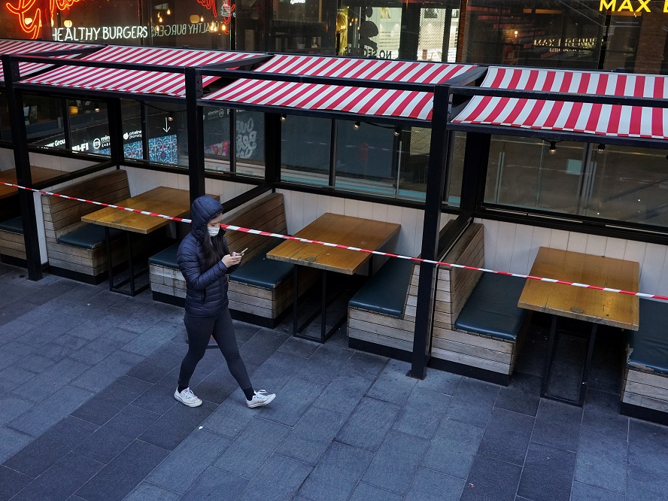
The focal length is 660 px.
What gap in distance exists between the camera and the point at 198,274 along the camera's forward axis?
16.1ft

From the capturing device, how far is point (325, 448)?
16.6 feet

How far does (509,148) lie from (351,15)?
97.9 inches

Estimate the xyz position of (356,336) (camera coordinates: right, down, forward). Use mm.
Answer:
(222, 838, 6468)

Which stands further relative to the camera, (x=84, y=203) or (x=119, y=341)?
(x=84, y=203)

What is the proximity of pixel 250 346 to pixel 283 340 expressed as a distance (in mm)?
343

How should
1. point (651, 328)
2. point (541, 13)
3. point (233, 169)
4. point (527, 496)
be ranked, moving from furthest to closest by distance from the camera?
1. point (233, 169)
2. point (541, 13)
3. point (651, 328)
4. point (527, 496)

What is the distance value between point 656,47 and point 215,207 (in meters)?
4.87

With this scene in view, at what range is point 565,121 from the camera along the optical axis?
5413 millimetres

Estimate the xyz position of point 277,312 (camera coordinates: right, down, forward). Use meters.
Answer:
(-0.59, 0.64, 6.87)

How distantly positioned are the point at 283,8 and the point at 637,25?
13.3 ft

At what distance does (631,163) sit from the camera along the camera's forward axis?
22.4 feet

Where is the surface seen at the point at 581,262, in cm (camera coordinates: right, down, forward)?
(246, 12, 665)

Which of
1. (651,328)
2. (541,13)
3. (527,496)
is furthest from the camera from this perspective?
(541,13)

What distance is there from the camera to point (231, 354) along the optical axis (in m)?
5.31

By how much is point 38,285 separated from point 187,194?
82.4 inches

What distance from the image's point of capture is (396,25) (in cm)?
770

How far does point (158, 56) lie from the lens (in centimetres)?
834

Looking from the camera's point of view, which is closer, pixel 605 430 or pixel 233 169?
pixel 605 430

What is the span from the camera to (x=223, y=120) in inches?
333

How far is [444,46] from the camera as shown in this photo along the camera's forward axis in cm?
750

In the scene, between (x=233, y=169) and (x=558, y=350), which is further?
(x=233, y=169)

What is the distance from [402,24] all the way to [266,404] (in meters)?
4.63
